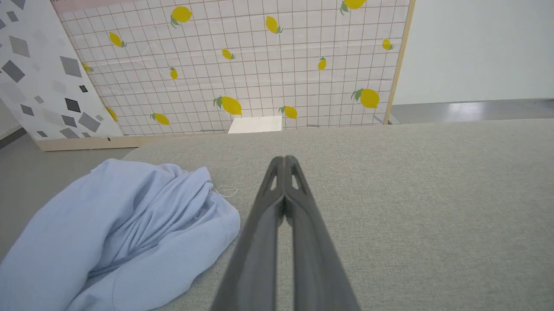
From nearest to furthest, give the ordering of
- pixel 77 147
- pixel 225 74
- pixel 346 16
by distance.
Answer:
pixel 346 16, pixel 225 74, pixel 77 147

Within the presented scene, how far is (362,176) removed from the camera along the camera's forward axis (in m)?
0.300

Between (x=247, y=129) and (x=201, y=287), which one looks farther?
(x=247, y=129)

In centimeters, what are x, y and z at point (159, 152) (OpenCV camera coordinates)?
(-23.3, 1.0, 41.8)

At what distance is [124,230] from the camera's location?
20.4cm

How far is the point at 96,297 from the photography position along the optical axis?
17.0cm

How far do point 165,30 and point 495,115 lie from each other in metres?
1.679

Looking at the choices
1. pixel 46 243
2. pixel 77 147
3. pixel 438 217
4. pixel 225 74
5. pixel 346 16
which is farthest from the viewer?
pixel 77 147

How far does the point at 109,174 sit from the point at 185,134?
0.831m

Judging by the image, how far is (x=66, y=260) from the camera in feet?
0.557

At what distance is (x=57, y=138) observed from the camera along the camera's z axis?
107.4cm

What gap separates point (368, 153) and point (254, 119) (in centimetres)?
67.9

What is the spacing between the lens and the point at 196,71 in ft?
2.776

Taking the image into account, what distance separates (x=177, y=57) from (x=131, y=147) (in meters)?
0.582

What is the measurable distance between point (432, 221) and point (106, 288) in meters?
0.330

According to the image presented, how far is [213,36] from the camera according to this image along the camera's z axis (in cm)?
77.0

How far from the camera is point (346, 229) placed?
23.4cm

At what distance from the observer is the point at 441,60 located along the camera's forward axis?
97.3 cm

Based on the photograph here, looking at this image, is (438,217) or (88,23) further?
(88,23)

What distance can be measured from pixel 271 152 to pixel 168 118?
2.622 feet

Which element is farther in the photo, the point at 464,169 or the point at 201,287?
the point at 464,169

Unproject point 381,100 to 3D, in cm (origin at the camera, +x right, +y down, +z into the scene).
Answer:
(44.6, -20.3, 89.6)

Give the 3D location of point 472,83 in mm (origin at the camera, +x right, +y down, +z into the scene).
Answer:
(993, -326, 1031)
